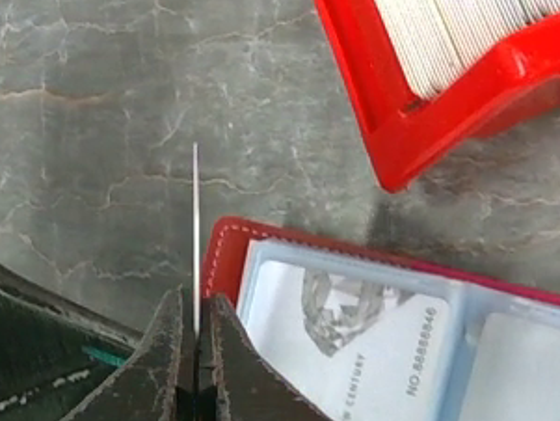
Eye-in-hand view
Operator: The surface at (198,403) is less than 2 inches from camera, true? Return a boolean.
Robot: False
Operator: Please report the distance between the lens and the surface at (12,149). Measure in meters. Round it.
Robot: Approximately 0.29 meters.
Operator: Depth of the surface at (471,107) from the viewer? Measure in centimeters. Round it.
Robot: It's roughly 15 centimeters from the lens.
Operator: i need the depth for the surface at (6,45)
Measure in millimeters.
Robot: Looks like 293 millimeters.
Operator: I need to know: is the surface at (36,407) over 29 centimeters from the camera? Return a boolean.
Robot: False
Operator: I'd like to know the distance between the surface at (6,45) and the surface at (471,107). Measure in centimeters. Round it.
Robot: Estimated: 21 centimeters.
